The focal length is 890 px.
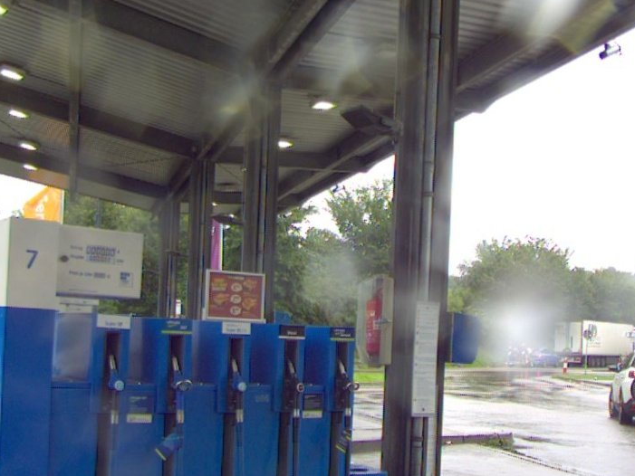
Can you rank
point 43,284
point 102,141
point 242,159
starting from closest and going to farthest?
point 43,284 → point 242,159 → point 102,141

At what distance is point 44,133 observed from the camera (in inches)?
784

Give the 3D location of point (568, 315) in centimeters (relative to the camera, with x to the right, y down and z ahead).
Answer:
(2196, 663, 7972)

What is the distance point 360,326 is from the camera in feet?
21.0

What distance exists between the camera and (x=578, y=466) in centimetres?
1090

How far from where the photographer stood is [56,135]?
65.5ft

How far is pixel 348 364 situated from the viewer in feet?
19.0

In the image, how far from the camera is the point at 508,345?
70.7 metres

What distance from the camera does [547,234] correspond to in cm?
8077

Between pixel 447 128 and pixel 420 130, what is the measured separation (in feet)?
0.88

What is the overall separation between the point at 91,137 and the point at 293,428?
15.2 meters

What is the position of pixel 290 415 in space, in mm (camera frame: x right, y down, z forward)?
(-176, 1053, 5420)

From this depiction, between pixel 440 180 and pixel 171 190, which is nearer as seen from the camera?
pixel 440 180

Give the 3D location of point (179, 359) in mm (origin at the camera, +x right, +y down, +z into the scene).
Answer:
(-796, 665, 5032)

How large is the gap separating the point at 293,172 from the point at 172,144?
4.86 meters

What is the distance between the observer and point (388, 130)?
6558mm

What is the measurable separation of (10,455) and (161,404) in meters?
0.91

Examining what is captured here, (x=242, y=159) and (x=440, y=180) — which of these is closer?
(x=440, y=180)

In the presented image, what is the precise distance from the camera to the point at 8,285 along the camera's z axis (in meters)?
4.47

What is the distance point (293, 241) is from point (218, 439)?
166 ft

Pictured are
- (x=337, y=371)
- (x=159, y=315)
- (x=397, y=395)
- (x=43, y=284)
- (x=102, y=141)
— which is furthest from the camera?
(x=102, y=141)

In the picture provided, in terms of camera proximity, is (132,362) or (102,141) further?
(102,141)

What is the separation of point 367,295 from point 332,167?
16.5m
